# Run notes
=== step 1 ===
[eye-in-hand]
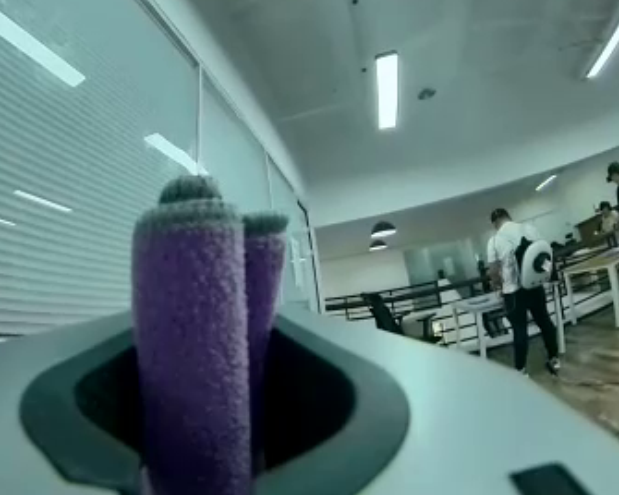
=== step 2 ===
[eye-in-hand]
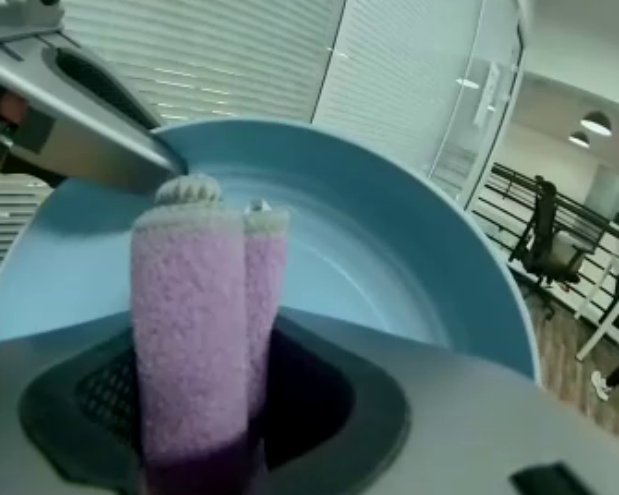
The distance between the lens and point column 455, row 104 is 1.37 meters.
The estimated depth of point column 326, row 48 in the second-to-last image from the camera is 2.60 meters.
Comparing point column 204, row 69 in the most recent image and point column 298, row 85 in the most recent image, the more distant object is point column 298, row 85 in the most recent image.
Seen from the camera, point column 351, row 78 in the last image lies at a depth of 0.72 meters.
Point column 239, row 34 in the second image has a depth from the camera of 0.44 meters.
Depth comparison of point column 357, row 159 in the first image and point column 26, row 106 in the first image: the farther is point column 357, row 159 in the first image.
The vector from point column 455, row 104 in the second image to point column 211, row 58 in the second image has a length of 1.42 meters.
